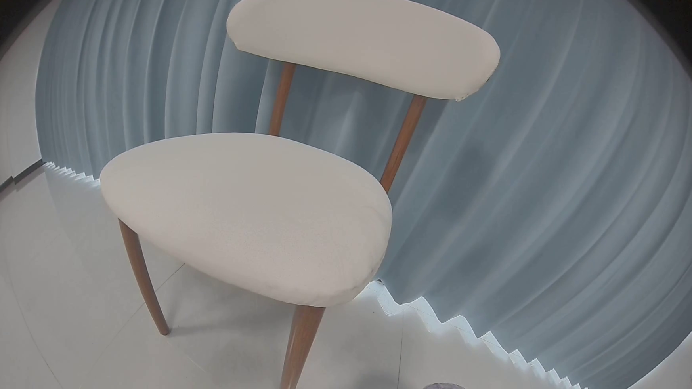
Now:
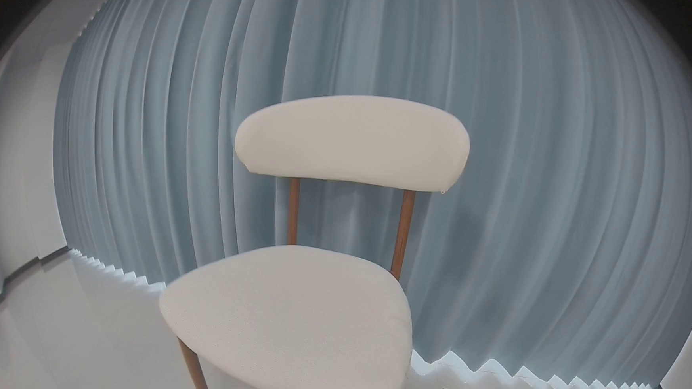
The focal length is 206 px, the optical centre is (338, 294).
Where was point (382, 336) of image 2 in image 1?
[350, 220]
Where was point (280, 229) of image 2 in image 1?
[262, 120]
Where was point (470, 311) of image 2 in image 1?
[454, 257]
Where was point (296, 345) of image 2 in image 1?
[233, 207]
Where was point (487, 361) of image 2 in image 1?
[457, 316]
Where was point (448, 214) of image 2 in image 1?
[456, 144]
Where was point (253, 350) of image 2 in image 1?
[178, 207]
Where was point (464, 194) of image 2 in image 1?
[479, 128]
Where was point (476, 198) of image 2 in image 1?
[492, 137]
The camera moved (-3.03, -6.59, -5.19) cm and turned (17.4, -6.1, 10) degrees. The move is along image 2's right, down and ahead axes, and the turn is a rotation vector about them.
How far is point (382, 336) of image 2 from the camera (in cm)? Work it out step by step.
Same point in image 1: (350, 220)
Lens distortion: small
Corrected for the turn = (350, 220) rotated by (-17.4, 6.1, -10) degrees = (364, 282)
Disparity in y = 282 − 336 = -54 px
Pixels from centre = 282 − 294 = -12 px
Depth = (focal length × move down − pixels from centre × move ahead) ÷ disparity = (206 × (-6.59) − (-12) × (-5.19)) ÷ (-54) = (-1357.54 − 62.28) ÷ (-54) = -1419.82 ÷ (-54) = 26.3 cm
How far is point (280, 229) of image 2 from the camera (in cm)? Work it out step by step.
Same point in image 1: (262, 120)
Lens distortion: too large to triangulate
Estimated depth ≈ 58.3 cm
